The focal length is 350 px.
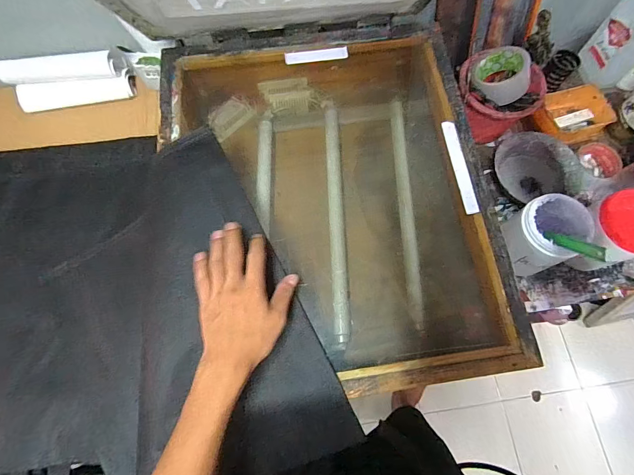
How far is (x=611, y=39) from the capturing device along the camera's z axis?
664 mm

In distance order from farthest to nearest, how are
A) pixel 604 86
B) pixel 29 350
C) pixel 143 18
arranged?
1. pixel 604 86
2. pixel 29 350
3. pixel 143 18

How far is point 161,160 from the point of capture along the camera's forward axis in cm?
55.1

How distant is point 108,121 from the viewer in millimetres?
747

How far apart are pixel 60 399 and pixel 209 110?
1.825 ft

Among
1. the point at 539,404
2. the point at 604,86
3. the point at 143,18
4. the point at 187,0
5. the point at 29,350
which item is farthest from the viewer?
the point at 539,404

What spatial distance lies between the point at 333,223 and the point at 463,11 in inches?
19.19

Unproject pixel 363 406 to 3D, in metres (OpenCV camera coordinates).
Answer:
(0.174, 0.617, 1.289)

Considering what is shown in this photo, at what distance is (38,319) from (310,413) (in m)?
0.50

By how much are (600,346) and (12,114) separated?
1.94 m

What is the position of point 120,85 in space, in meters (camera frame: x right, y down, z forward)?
(-0.445, -0.346, 0.804)

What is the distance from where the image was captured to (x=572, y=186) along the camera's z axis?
0.63 meters

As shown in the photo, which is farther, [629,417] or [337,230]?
[629,417]

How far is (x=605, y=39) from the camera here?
2.216 ft

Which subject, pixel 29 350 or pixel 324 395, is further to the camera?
pixel 29 350

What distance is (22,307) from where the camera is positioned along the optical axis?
0.62 metres

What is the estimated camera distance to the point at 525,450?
1207mm

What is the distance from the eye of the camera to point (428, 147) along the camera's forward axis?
2.202ft

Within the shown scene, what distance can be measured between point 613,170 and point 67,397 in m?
1.05

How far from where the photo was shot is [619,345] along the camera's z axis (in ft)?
4.14

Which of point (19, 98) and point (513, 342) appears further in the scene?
point (19, 98)

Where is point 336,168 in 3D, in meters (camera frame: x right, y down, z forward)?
(0.038, -0.128, 0.639)

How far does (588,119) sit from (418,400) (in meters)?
1.04
